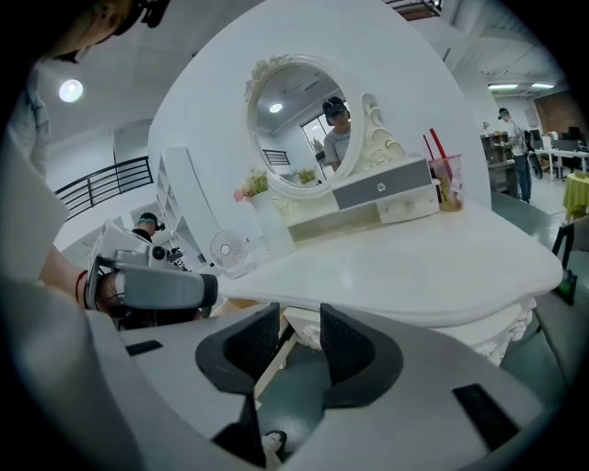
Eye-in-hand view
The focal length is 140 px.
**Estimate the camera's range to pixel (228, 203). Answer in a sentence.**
Pixel (228, 203) sits 0.948 m from the camera.

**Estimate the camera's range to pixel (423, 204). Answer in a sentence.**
Pixel (423, 204) sits 0.289 m from the camera.

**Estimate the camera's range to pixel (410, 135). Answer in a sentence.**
Pixel (410, 135) sits 0.308 m from the camera.

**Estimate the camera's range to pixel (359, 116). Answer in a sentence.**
Pixel (359, 116) sits 0.355 m from the camera.

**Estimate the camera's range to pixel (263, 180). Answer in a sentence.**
Pixel (263, 180) sits 0.448 m from the camera.

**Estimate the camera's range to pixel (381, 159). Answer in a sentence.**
Pixel (381, 159) sits 0.378 m from the camera.

